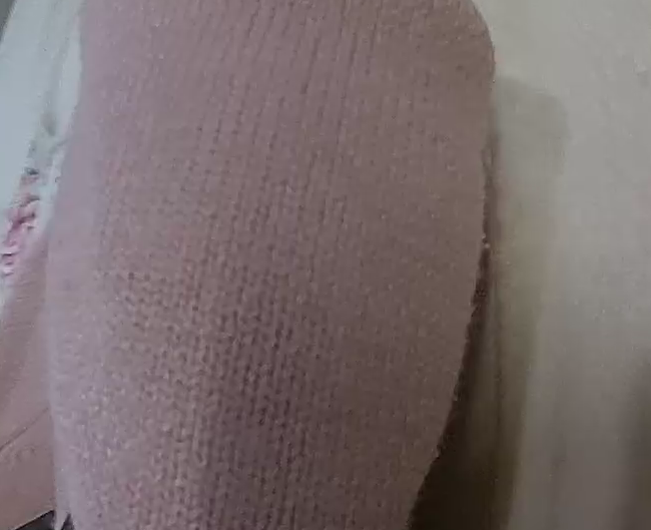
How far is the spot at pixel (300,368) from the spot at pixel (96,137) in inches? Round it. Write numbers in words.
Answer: Two inches.
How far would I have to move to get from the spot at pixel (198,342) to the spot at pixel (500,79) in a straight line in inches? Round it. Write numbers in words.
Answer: Six inches.
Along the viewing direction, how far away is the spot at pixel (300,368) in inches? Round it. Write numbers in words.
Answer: Four inches.
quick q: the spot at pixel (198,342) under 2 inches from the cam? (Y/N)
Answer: N.
